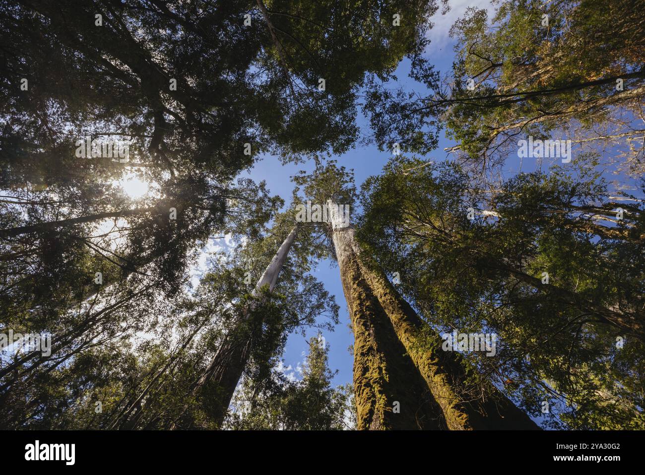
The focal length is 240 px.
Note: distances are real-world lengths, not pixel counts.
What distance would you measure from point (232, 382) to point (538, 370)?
17.2ft

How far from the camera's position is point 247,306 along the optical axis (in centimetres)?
543

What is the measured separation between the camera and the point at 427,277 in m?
4.36

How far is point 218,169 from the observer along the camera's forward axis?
7.21 metres

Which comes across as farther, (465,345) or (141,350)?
(141,350)

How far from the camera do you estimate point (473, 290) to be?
3748 millimetres

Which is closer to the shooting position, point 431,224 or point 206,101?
point 431,224

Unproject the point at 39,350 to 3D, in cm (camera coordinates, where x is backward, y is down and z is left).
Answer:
(-447, 208, 519)

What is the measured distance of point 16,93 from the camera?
5.20 m

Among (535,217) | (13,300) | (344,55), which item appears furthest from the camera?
(344,55)

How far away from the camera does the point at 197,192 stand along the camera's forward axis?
21.4 ft

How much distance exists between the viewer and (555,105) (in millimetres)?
5691

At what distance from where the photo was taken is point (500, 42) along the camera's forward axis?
598cm

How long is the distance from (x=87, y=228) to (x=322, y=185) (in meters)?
10.9

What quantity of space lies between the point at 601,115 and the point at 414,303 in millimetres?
6781

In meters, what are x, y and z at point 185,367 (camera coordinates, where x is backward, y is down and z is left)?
(-4.61, 2.46, 2.60)

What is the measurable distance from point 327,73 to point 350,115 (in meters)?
1.17

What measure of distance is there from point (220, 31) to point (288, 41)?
1764 mm

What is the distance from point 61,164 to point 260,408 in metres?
7.28

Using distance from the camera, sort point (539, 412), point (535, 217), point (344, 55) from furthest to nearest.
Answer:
point (344, 55), point (535, 217), point (539, 412)

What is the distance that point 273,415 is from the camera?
5480mm

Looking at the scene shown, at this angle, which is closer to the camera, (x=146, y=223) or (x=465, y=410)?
(x=465, y=410)

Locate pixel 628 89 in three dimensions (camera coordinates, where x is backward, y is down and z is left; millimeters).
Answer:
(-4879, -2964, -6131)
